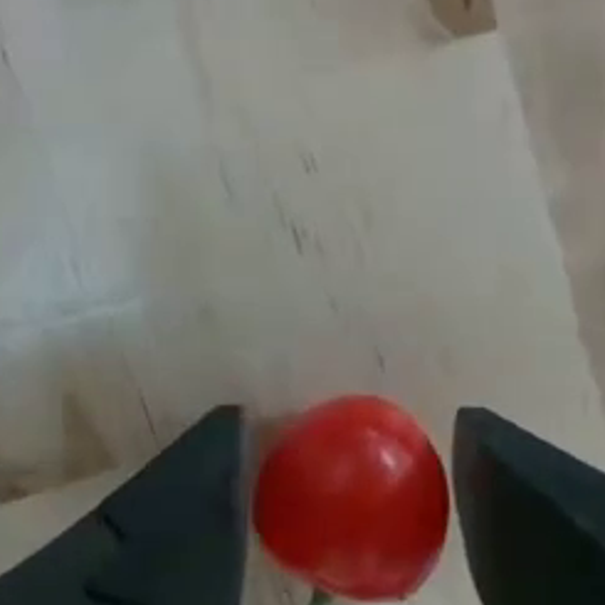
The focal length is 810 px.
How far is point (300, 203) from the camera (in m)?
0.11
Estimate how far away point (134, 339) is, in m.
0.11
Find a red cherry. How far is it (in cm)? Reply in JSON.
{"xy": [351, 487], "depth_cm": 10.3}
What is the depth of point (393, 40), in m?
0.11
